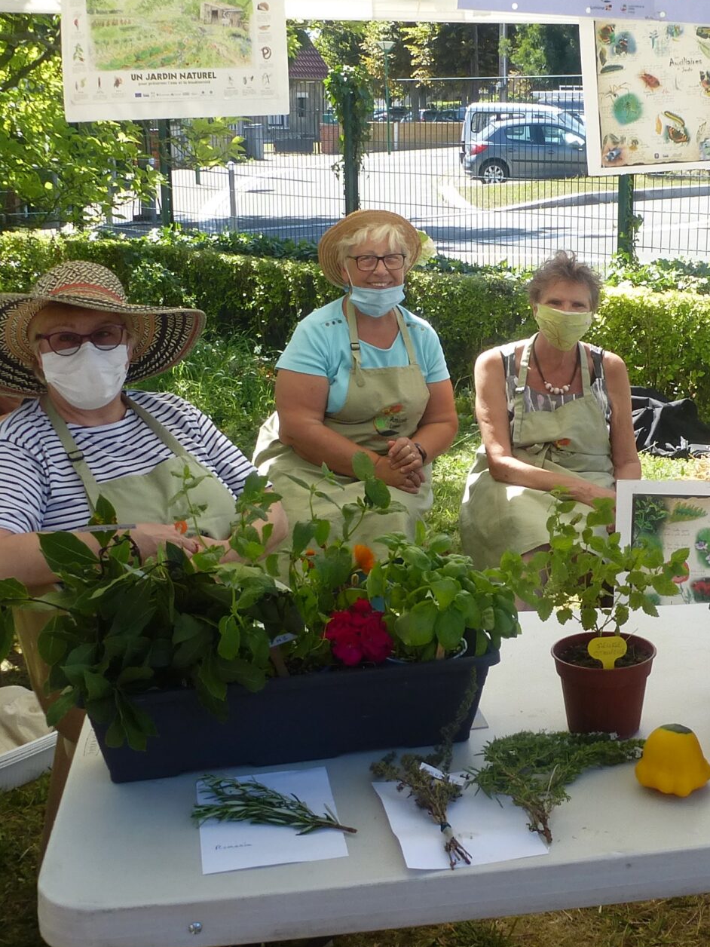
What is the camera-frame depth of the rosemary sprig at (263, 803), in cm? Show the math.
Opposite edges: (193, 809), (355, 828)
Real size across the view ≈ 21.5 cm
Size in the image = √((355 − 193)² + (828 − 809)²) = 163 px
Focal length ≈ 1320 px
Depth = focal length × real size / size in the image = 1320 × 21.5 / 163 = 174.1 cm
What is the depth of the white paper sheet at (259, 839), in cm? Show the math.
Opposite edges: (200, 849), (346, 835)
Real size across the view ≈ 18.5 cm
Size in the image = √((346 − 200)² + (849 − 835)²) = 147 px
Depth = focal length × real size / size in the image = 1320 × 18.5 / 147 = 166.1 cm
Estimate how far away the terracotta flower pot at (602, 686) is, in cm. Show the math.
Opposite edges: (622, 634), (622, 738)
Real size across the view ≈ 15.6 cm
Size in the image = 738 − 634 = 104 px
Depth = focal length × real size / size in the image = 1320 × 15.6 / 104 = 198.0 cm
